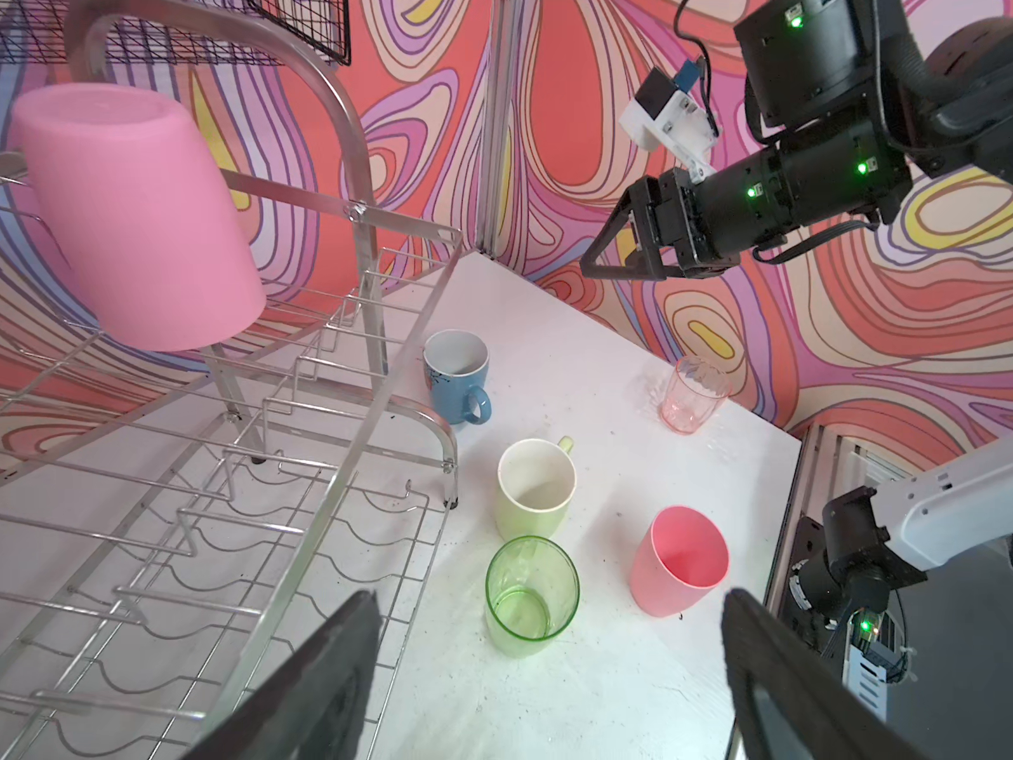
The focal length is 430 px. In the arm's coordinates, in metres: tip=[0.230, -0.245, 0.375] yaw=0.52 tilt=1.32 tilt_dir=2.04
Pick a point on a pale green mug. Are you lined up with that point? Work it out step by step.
Pale green mug: at (536, 472)
Spot straight below the gripper: below the picture
Offset right in the picture: about 0.046 m
Offset up in the picture: about 0.259 m
Picture right, in the arm's axes = (cos(yaw), sin(yaw)) = (cos(0.52), sin(0.52)) = (0.868, 0.497)
Picture up, in the arm's axes = (-sin(yaw), cos(yaw)) = (-0.497, 0.868)
Move = offset right * picture right + offset up * picture up = 0.046 * (0.868, 0.497) + 0.259 * (-0.497, 0.868) = (-0.089, 0.248) m
Target = tip + move = (0.230, -0.245) + (-0.089, 0.248) = (0.141, 0.003) m
Length of the move = sqrt((-0.089)^2 + 0.248^2) = 0.263 m
Lined up (within 0.02 m)? 0.263 >= 0.02, so no
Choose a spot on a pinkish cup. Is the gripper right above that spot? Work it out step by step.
Pinkish cup: at (658, 580)
Spot straight below the gripper: below the picture
Offset right in the picture: about 0.165 m
Offset up in the picture: about 0.147 m
Picture right, in the arm's axes = (cos(yaw), sin(yaw)) = (cos(0.52), sin(0.52)) = (0.868, 0.497)
Picture up, in the arm's axes = (-sin(yaw), cos(yaw)) = (-0.497, 0.868)
Move = offset right * picture right + offset up * picture up = 0.165 * (0.868, 0.497) + 0.147 * (-0.497, 0.868) = (0.070, 0.210) m
Target = tip + move = (0.230, -0.245) + (0.070, 0.210) = (0.300, -0.035) m
Length of the move = sqrt(0.070^2 + 0.210^2) = 0.221 m
Lined up (within 0.02 m)? 0.221 >= 0.02, so no
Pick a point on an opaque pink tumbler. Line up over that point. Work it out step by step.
Opaque pink tumbler: at (138, 210)
Spot straight below the gripper: below the picture
Offset right in the picture: about -0.184 m
Offset up in the picture: about 0.155 m
Picture right, in the arm's axes = (cos(yaw), sin(yaw)) = (cos(0.52), sin(0.52)) = (0.868, 0.497)
Picture up, in the arm's axes = (-sin(yaw), cos(yaw)) = (-0.497, 0.868)
Move = offset right * picture right + offset up * picture up = -0.184 * (0.868, 0.497) + 0.155 * (-0.497, 0.868) = (-0.237, 0.043) m
Target = tip + move = (0.230, -0.245) + (-0.237, 0.043) = (-0.007, -0.202) m
Length of the move = sqrt((-0.237)^2 + 0.043^2) = 0.241 m
Lined up to begin with (within 0.02 m)? 0.241 >= 0.02, so no
